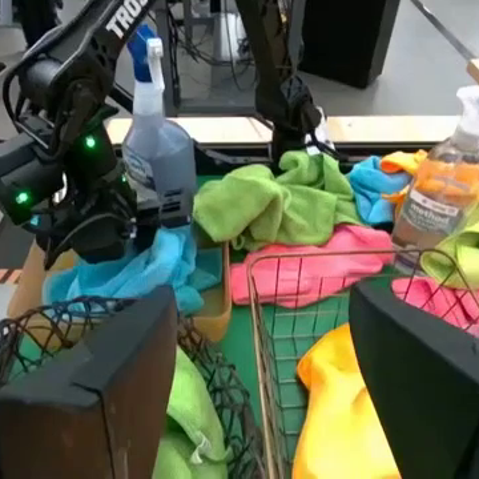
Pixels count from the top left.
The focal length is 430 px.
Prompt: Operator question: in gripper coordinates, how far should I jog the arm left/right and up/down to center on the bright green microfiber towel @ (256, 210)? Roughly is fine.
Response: Move the gripper 3 cm right and 10 cm down.

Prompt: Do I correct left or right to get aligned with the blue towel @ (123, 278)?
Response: Going by the photo, left.

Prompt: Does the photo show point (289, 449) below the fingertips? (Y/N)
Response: Y.

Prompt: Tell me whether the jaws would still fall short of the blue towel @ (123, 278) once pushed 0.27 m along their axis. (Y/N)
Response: Y

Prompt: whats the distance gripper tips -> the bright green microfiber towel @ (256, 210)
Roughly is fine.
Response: Approximately 43 cm.

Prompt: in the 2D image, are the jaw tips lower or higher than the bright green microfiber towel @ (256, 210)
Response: The jaw tips are lower in the 2D image.

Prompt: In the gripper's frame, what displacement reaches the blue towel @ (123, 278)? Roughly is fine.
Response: In the end effector's own frame, reaching the blue towel @ (123, 278) takes a move of 12 cm left, 16 cm down and 35 cm forward.

